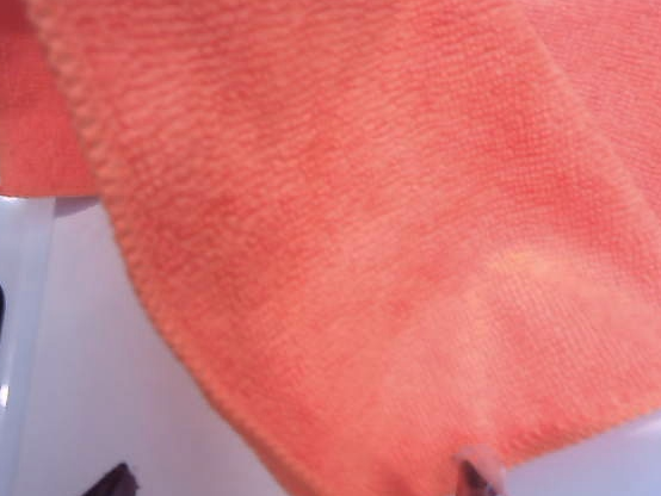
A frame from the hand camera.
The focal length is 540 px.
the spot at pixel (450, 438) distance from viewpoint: 14 centimeters
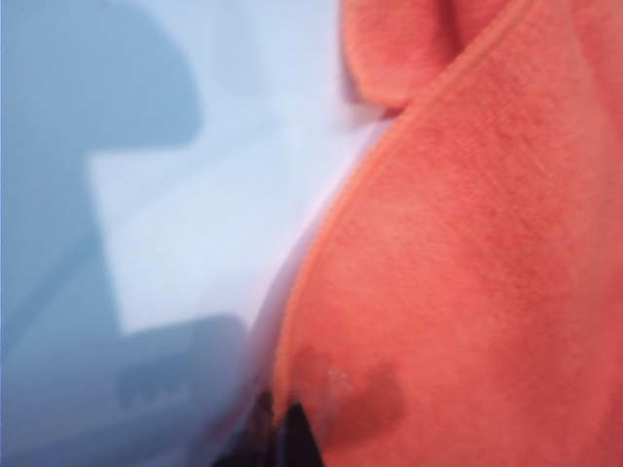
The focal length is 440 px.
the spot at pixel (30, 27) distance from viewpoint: 8 centimeters
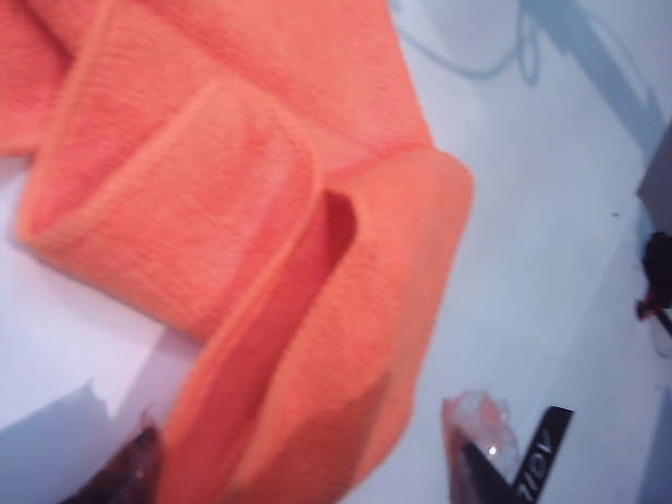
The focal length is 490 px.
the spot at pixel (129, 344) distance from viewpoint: 13 centimeters
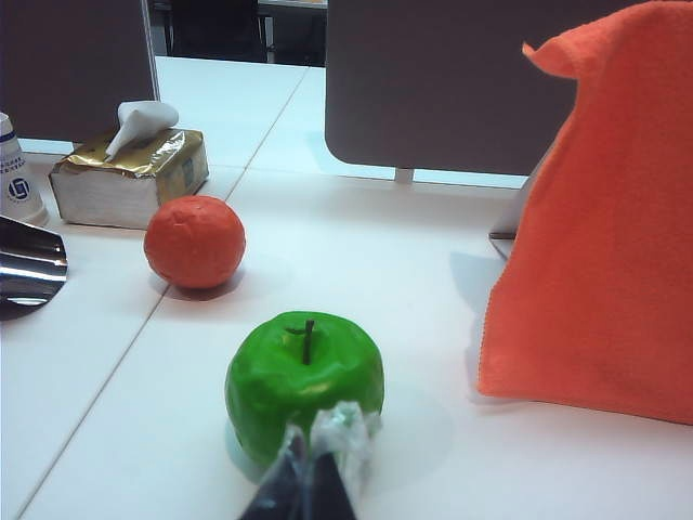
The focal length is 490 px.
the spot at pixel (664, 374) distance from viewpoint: 30 centimeters
